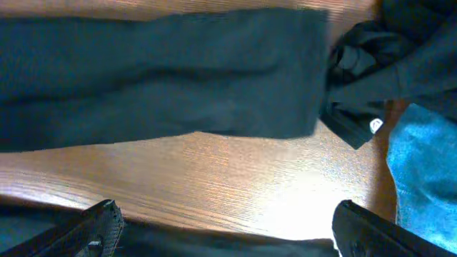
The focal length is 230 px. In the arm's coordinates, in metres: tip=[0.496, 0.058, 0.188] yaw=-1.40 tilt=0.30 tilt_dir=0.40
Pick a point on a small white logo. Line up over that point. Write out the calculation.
Small white logo: at (376, 122)
Spot straight below the gripper: (238, 135)
Error right in the image ≈ 0.157 m
Error up in the image ≈ 0.020 m
Image right, in the arm's axes = (cos(yaw), sin(yaw)) = (cos(-1.40), sin(-1.40)) = (0.170, -0.985)
Image up, in the arm's axes = (-sin(yaw), cos(yaw)) = (0.985, 0.170)
Move = error right · image right + error up · image up = 0.157 · (0.170, -0.985) + 0.020 · (0.985, 0.170) = (0.046, -0.151) m
New position = tip + move = (0.496, 0.058) + (0.046, -0.151) = (0.542, -0.093) m
Length of the move = √(0.046² + (-0.151)²) = 0.158 m
Already lined up (within 0.02 m)? 0.158 ≥ 0.02, so no
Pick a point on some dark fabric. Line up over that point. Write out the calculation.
Dark fabric: at (110, 81)
Spot straight below the gripper: (238, 135)
Error right in the image ≈ -0.152 m
Error up in the image ≈ 0.065 m
Image right, in the arm's axes = (cos(yaw), sin(yaw)) = (cos(-1.40), sin(-1.40)) = (0.170, -0.985)
Image up, in the arm's axes = (-sin(yaw), cos(yaw)) = (0.985, 0.170)
Move = error right · image right + error up · image up = -0.152 · (0.170, -0.985) + 0.065 · (0.985, 0.170) = (0.038, 0.161) m
New position = tip + move = (0.496, 0.058) + (0.038, 0.161) = (0.534, 0.219) m
Length of the move = √(0.038² + 0.161²) = 0.165 m
Already lined up (within 0.02 m)? 0.165 ≥ 0.02, so no
